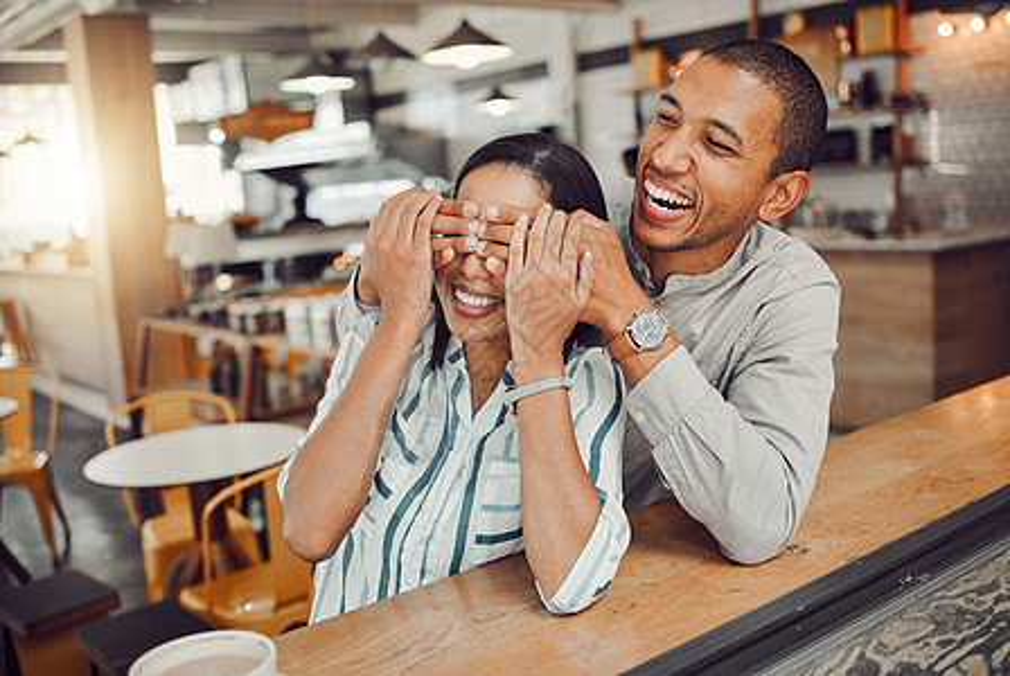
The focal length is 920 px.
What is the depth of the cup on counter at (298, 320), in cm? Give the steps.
Edge pixels: (294, 298), (300, 347)
True span ≈ 25.3 cm
Span in the image = sqrt((300 - 294)^2 + (347 - 298)^2) = 49 px
Distance from the camera = focal length * true span / span in the image = 920 * 25.3 / 49 = 475.0 cm
